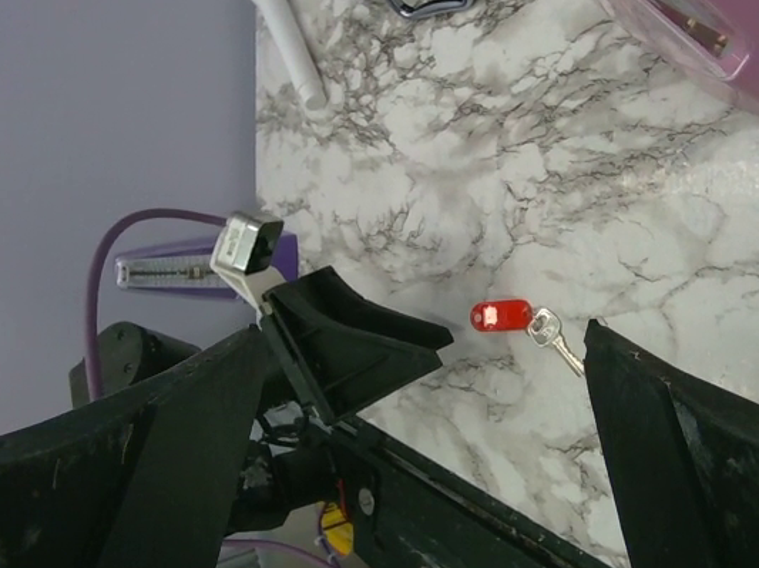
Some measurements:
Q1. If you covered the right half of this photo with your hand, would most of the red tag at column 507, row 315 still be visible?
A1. no

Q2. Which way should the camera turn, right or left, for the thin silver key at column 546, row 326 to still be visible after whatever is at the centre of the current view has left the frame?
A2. right

